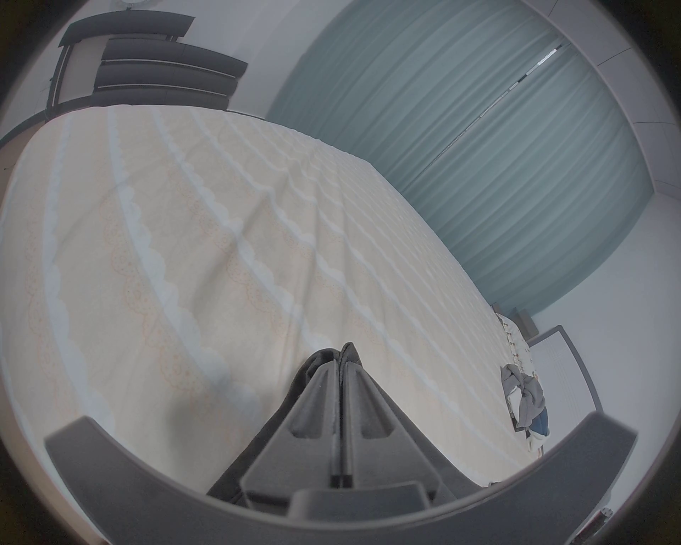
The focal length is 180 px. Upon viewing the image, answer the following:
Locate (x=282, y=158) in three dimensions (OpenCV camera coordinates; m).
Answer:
(-0.110, -0.222, 0.313)

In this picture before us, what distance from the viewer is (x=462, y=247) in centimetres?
132.4

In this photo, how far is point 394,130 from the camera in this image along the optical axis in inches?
46.24

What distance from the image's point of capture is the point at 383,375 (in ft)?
0.558

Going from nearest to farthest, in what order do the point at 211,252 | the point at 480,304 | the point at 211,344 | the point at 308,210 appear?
1. the point at 211,344
2. the point at 211,252
3. the point at 308,210
4. the point at 480,304

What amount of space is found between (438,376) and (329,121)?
1.857 metres

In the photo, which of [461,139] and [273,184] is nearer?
[273,184]

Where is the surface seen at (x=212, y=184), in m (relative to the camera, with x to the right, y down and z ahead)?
(-0.141, -0.098, 0.168)

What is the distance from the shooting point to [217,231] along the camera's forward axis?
141 millimetres

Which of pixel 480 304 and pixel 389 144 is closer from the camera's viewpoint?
pixel 480 304

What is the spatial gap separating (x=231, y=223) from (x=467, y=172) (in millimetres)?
1562

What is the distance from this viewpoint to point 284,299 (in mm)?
152

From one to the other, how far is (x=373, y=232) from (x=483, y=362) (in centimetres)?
45.3

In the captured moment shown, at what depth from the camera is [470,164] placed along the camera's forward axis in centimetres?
105.0

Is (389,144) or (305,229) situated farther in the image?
(389,144)

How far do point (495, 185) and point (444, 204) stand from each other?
1.416ft

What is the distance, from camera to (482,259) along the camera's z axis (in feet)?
4.212

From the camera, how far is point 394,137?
3.935 feet

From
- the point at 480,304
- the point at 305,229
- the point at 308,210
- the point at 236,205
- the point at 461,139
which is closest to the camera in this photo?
the point at 236,205

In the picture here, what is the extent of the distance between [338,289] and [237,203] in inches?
5.73

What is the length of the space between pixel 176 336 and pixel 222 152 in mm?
262

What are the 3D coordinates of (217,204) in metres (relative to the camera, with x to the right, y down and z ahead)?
(-0.122, -0.069, 0.158)

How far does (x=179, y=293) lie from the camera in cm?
9.7
